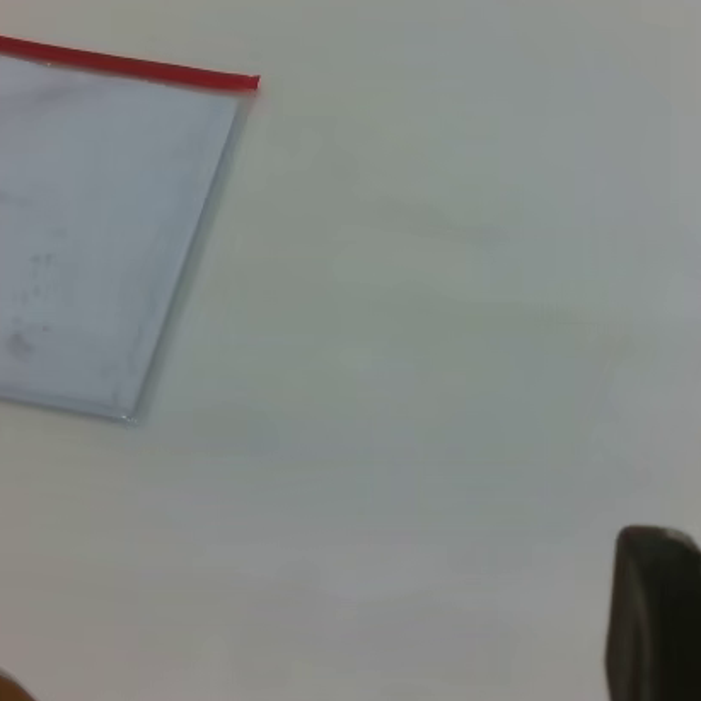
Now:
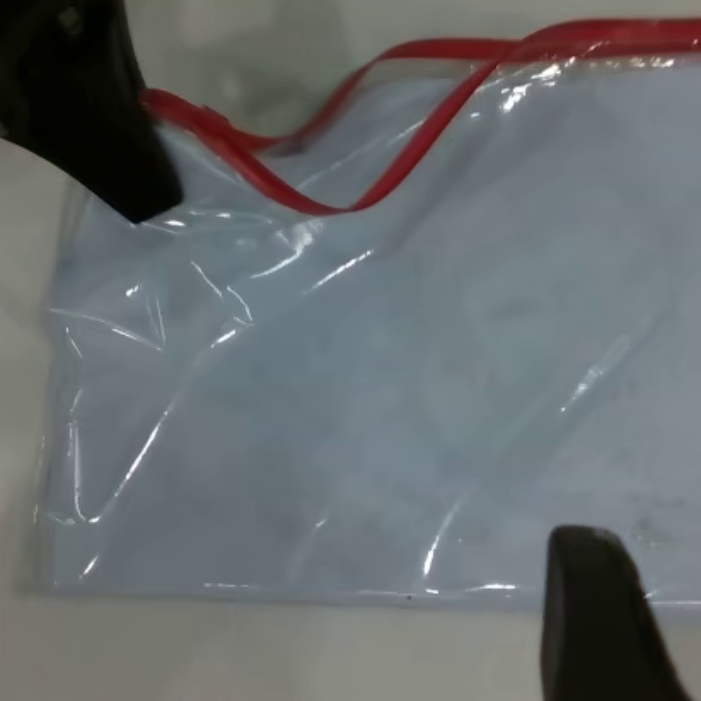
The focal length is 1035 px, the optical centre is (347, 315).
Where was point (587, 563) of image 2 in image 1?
on the gripper
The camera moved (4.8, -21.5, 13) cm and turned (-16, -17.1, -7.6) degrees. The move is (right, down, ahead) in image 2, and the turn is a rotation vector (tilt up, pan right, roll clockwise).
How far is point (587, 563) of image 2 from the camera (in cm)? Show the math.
In image 1: it moves with the camera, so can't triangulate
Estimated depth ~ 11.3 cm
